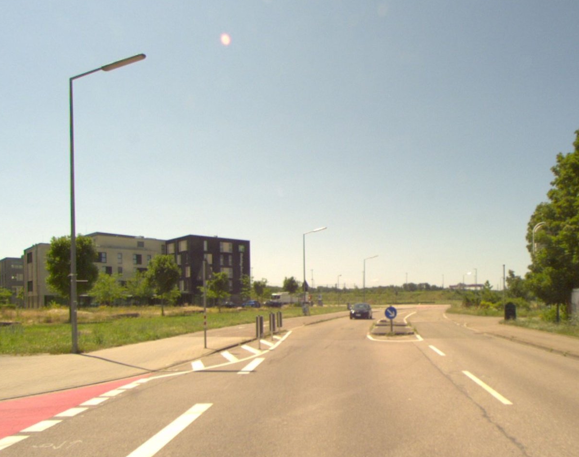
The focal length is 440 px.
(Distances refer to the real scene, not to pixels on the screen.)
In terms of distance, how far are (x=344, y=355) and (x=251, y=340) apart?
586cm

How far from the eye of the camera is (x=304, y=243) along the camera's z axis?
147 ft

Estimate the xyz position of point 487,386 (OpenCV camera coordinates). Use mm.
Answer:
(3745, 2930, 7462)

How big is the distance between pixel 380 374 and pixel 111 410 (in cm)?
527

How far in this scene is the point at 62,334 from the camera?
23.0m

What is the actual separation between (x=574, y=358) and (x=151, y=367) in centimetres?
1117

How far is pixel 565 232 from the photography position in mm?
17914

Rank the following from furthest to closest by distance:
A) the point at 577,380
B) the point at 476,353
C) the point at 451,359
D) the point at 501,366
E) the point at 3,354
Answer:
the point at 3,354 → the point at 476,353 → the point at 451,359 → the point at 501,366 → the point at 577,380

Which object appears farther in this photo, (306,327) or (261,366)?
(306,327)

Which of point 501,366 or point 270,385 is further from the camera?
point 501,366

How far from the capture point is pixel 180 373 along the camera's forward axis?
10.7 meters

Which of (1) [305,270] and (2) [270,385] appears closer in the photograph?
(2) [270,385]

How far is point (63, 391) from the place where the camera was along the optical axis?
8.93 metres

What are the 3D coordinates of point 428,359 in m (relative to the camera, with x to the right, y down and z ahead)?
(3.79, 3.51, 11.06)

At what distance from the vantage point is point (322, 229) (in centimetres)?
4440

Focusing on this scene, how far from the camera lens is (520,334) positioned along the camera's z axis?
1696 cm

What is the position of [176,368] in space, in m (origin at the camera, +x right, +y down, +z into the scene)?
(-2.86, 3.66, 11.38)

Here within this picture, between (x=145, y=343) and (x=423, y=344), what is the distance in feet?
34.5

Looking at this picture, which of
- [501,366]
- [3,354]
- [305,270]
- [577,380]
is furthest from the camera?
[305,270]

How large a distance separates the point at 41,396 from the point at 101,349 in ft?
21.8

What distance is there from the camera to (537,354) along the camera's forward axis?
11.9 m

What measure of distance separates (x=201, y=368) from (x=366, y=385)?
506cm

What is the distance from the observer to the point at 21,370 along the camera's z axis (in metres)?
11.4
